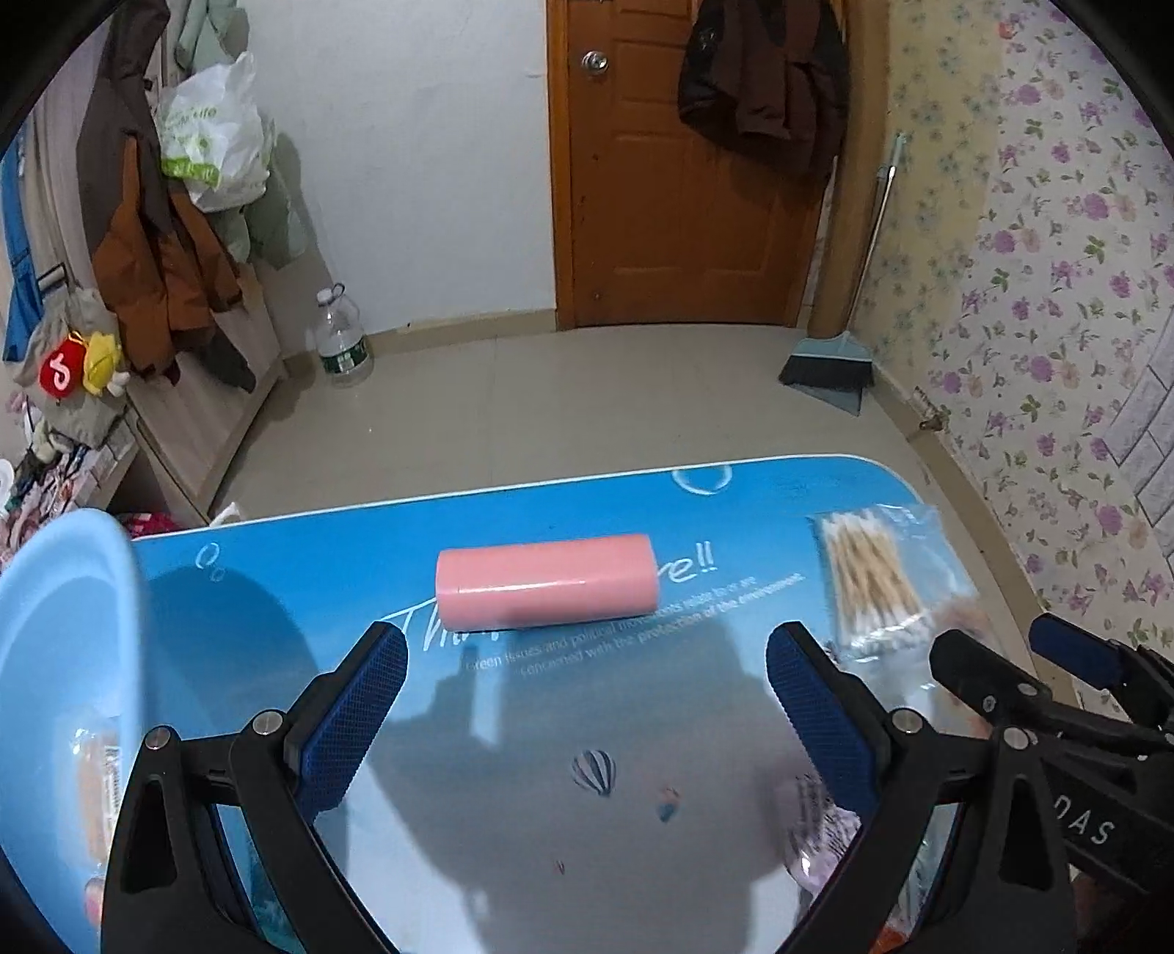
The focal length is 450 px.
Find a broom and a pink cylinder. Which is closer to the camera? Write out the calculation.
Broom: pixel (829, 369), depth ≈ 117.2 cm
Pink cylinder: pixel (605, 577), depth ≈ 17.1 cm
Comparison: 17.1 < 117.2
Closer: pink cylinder
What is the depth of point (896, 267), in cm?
99.3
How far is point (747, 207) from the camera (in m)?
1.159
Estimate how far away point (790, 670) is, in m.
0.093
